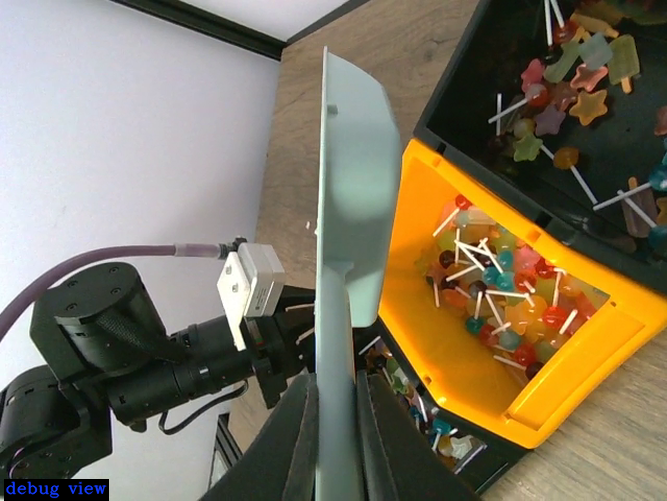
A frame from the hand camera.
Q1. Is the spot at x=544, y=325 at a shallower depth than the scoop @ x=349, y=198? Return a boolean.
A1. false

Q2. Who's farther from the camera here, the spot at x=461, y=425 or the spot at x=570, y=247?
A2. the spot at x=461, y=425

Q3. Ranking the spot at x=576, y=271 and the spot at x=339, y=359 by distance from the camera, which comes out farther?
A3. the spot at x=576, y=271

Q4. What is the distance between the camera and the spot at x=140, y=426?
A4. 13 inches

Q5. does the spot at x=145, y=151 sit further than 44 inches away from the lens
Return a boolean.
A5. false

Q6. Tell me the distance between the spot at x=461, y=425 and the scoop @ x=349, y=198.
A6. 8 inches

